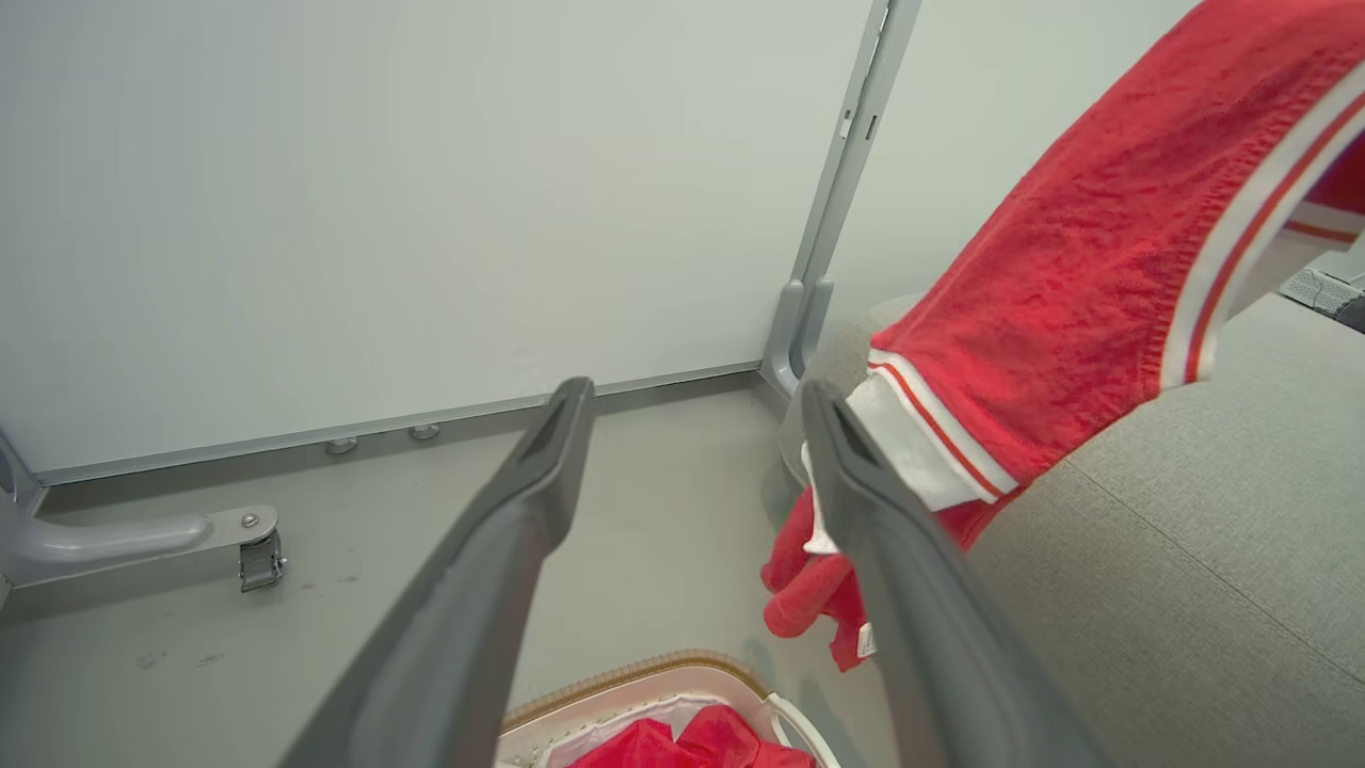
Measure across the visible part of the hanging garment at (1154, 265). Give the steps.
Actual span ≈ 9.4 cm
Opposite edges: (1047, 151), (1217, 333)
Span in the image = √((1217 − 1047)² + (333 − 151)²) = 249 px
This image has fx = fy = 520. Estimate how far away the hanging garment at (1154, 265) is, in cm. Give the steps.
Depth = focal length × actual span / span in the image = 520 × 9.4 / 249 = 19.6 cm
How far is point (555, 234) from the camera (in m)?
0.610
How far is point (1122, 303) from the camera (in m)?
0.182
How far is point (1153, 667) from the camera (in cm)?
34.3
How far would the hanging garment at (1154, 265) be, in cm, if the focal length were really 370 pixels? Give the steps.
Depth = focal length × actual span / span in the image = 370 × 9.4 / 249 = 14.0 cm
